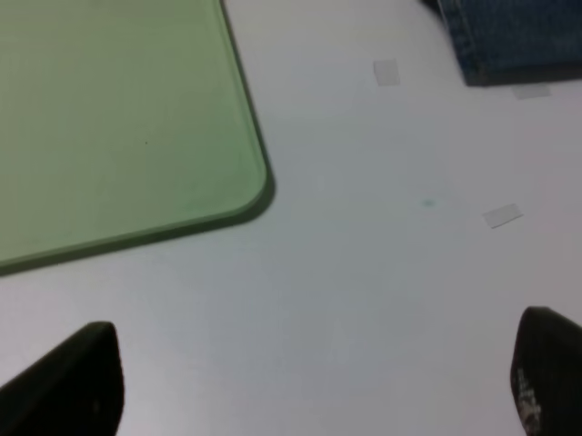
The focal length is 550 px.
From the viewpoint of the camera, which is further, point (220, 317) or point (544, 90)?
point (544, 90)

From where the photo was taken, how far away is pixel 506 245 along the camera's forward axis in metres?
0.385

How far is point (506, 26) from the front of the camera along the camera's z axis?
46.2 cm

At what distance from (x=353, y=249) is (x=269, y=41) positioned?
21.7cm

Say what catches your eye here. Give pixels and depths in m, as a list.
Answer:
- shorts (509,36): 0.460 m

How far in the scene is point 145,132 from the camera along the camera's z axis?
0.429m

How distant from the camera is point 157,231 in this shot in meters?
0.386

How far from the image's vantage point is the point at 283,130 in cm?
44.0

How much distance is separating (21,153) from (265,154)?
18.1 centimetres

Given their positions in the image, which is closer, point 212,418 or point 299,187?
point 212,418

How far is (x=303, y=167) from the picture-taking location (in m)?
0.422

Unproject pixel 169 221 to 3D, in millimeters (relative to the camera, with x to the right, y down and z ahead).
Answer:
(-85, 4, 390)

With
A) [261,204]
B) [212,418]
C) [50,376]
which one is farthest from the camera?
[261,204]

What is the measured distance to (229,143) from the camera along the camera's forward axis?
0.425m

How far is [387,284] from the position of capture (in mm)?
371

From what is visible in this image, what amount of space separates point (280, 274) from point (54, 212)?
166mm

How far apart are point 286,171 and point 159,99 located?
0.121m

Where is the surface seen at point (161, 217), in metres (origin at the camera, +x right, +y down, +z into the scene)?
(-0.091, 0.001, 0.391)
